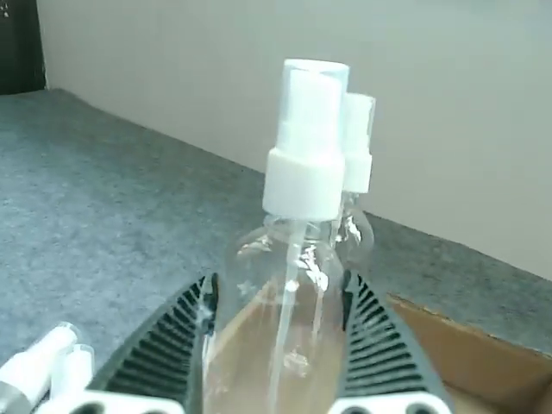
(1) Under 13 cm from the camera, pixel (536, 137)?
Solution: No
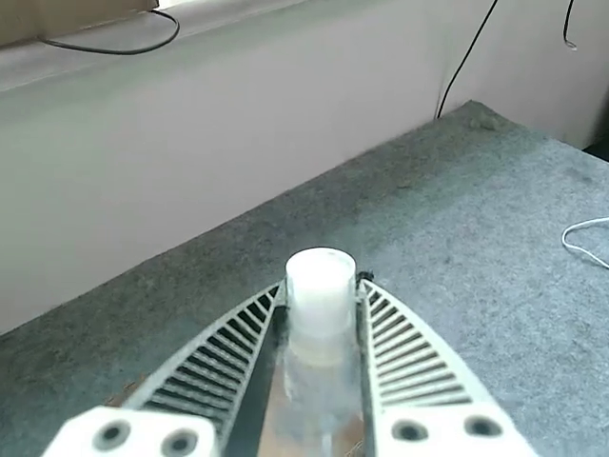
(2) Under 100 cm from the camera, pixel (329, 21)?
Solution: Yes
